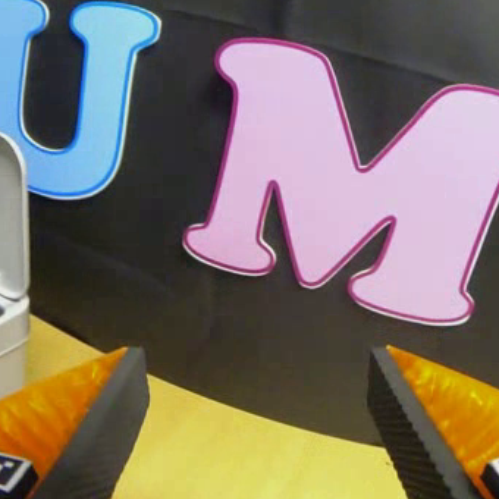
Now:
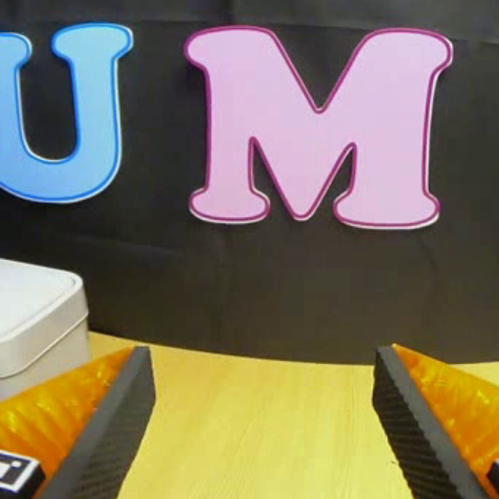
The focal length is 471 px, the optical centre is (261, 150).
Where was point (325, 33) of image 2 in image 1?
[391, 73]
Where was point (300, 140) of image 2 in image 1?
[330, 197]
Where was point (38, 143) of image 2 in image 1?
[35, 125]
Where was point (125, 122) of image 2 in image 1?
[132, 126]
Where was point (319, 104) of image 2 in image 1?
[364, 160]
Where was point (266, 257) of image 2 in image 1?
[258, 316]
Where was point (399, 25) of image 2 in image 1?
[487, 83]
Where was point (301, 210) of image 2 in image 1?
[311, 277]
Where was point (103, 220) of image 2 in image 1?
[86, 226]
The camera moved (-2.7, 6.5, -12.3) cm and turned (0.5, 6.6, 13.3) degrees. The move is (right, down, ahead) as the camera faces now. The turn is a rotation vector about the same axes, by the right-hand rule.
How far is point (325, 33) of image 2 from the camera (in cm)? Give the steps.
Same point in image 1: (391, 73)
Lens distortion: too large to triangulate
Depth: about 58.9 cm
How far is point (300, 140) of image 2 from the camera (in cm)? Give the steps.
Same point in image 1: (330, 197)
Lens distortion: too large to triangulate
Depth: about 62.3 cm
